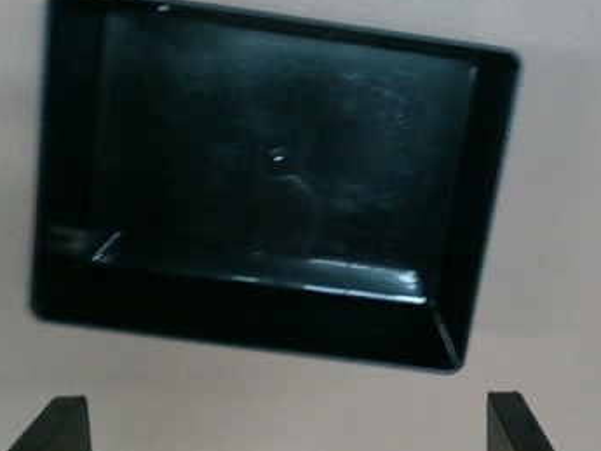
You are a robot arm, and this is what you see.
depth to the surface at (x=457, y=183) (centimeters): 55.9
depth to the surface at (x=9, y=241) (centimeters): 59.9
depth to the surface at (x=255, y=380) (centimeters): 62.8
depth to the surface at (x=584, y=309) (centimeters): 59.2
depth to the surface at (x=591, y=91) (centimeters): 53.4
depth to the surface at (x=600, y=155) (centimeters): 55.0
